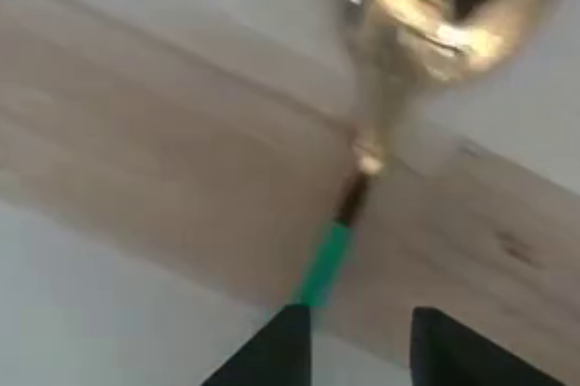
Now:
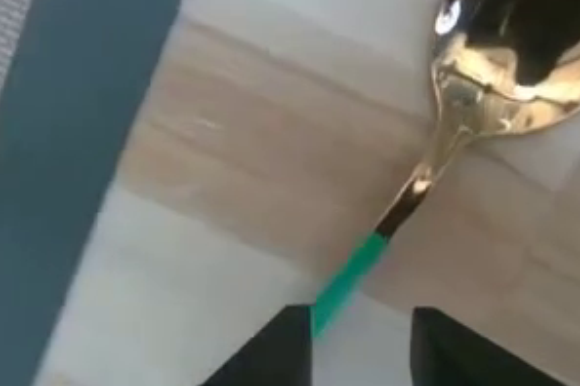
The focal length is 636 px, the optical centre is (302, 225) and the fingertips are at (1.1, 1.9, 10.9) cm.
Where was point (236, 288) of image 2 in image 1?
[99, 292]
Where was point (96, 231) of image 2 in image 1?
out of view
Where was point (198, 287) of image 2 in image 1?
[40, 290]
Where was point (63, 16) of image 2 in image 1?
out of view
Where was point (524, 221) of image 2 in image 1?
[403, 211]
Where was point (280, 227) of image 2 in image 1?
[145, 224]
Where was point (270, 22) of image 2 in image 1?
out of view
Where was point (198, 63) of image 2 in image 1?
[26, 23]
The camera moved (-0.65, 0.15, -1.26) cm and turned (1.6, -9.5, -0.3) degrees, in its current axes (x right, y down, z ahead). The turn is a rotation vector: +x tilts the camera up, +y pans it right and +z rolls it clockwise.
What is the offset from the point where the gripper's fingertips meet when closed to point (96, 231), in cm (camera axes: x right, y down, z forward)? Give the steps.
Same point in image 1: out of view, so can't triangulate
Depth by eye ≈ 12.7 cm
Right of the camera = (x - centre x) · depth / focal length = (96 - 302) · 12.7 / 636 = -4.1 cm
Down from the camera = (y - centre y) · depth / focal length = (231 - 225) · 12.7 / 636 = 0.1 cm
From the fingertips = (right, down, depth) - fingertips = (-4.1, 0.1, 12.7) - (1.1, 1.9, 10.9) = (-5.2, -1.8, 1.8) cm
Is that point where the fingertips would close? no
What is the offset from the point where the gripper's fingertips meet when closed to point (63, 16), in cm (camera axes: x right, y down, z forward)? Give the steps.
Same point in image 1: out of view, so can't triangulate
Depth by eye ≈ 11.8 cm
Right of the camera = (x - centre x) · depth / focal length = (63 - 302) · 11.8 / 636 = -4.4 cm
Down from the camera = (y - centre y) · depth / focal length = (16 - 225) · 11.8 / 636 = -3.9 cm
From the fingertips = (right, down, depth) - fingertips = (-4.4, -3.9, 11.8) - (1.1, 1.9, 10.9) = (-5.5, -5.8, 0.9) cm
Is that point where the fingertips would close? no
